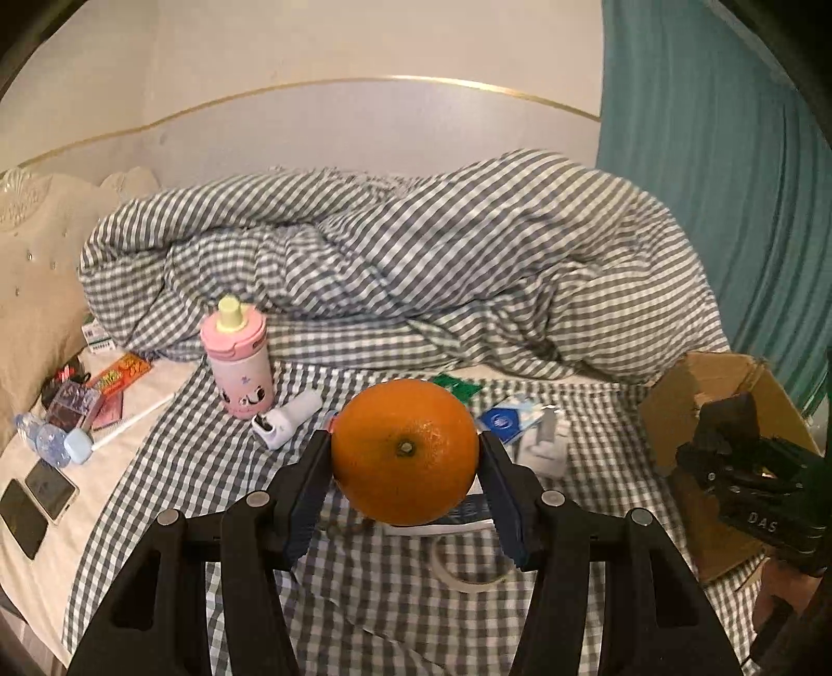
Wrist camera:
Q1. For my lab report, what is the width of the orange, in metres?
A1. 0.049 m.

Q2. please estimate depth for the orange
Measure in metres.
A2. 0.097 m.

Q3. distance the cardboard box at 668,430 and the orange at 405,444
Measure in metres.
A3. 0.386 m.

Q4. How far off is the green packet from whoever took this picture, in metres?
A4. 0.435 m.

